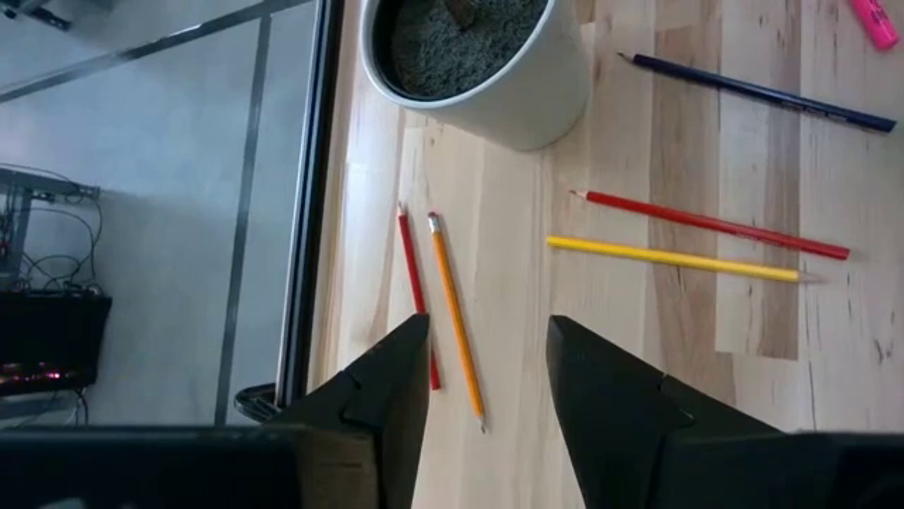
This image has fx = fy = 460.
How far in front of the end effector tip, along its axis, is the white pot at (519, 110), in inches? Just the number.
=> 8.0
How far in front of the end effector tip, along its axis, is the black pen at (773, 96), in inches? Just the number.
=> 8.5
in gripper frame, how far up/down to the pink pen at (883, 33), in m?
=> up by 0.089
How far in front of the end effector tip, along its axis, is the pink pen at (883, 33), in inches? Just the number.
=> 8.0
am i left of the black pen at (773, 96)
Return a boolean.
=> true
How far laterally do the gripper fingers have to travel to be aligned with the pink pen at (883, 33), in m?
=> right by 0.244
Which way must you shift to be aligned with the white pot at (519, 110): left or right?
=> right
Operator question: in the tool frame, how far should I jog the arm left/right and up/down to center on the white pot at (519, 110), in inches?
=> right by 1.1; up by 1.7
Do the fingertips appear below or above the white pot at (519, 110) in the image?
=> below
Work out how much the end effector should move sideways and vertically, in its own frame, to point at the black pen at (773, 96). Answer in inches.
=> right by 7.7; up by 2.1
